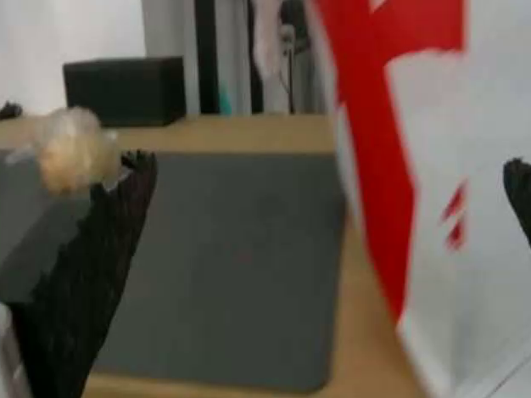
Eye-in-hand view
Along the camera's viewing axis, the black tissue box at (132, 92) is 79.9 centimeters out.
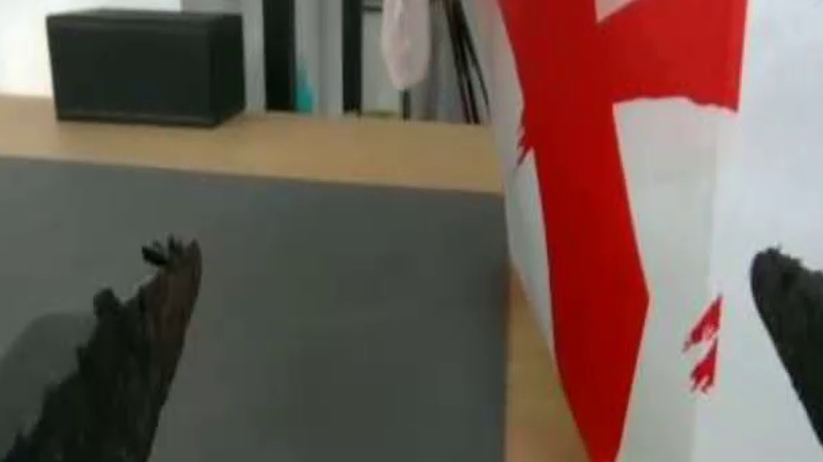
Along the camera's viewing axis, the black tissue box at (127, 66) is 79.3 centimeters out.
